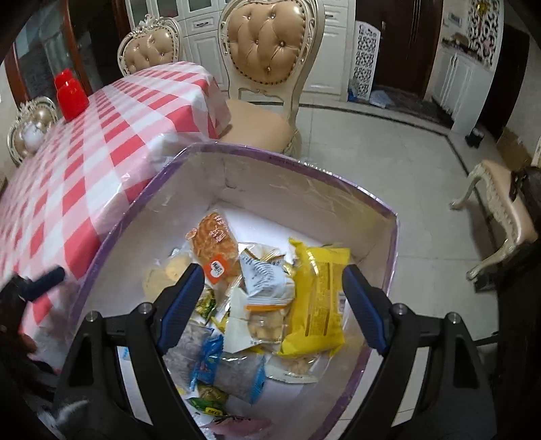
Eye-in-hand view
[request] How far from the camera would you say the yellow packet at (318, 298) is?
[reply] Roughly 0.188 m.
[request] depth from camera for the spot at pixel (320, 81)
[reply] Roughly 1.795 m.
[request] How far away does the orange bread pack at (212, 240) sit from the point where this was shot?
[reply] Roughly 0.246 m.
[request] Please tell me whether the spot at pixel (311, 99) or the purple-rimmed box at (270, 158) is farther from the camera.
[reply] The spot at pixel (311, 99).
